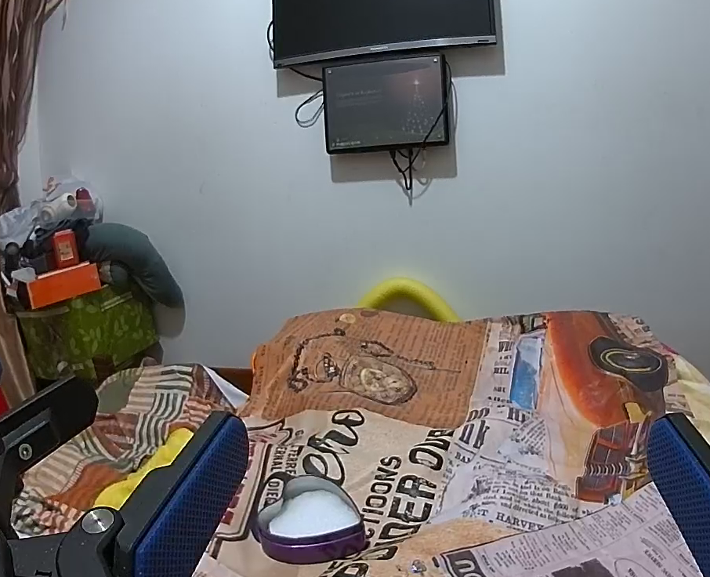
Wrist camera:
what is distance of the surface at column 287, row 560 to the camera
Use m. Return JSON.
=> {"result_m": 0.39}
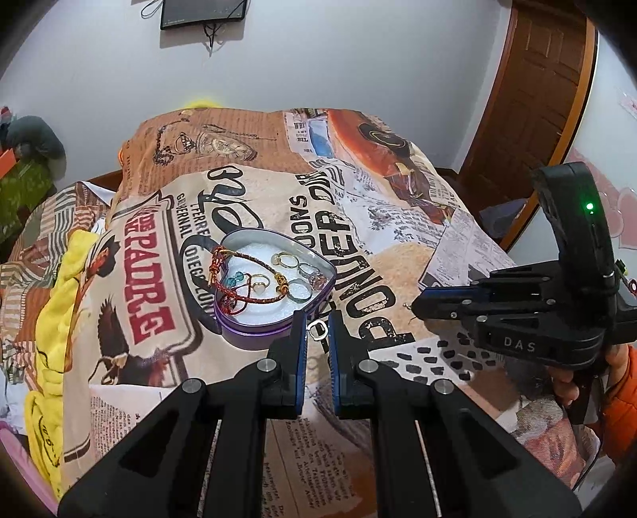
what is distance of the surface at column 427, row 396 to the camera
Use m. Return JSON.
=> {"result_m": 0.06}
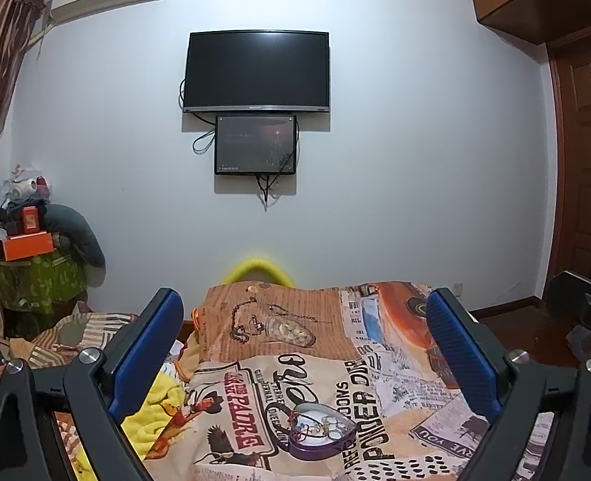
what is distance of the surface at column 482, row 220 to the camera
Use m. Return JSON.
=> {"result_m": 1.69}
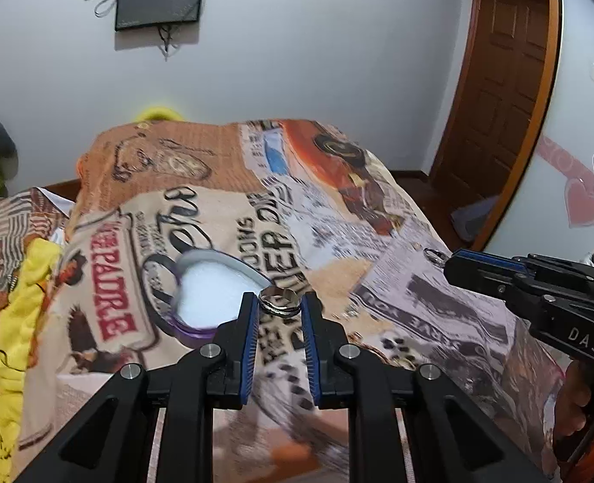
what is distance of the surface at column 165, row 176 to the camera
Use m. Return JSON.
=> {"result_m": 0.43}
